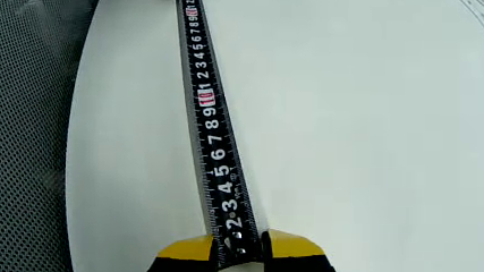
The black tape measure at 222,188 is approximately 26 mm in width.
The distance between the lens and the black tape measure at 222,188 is 131 mm.
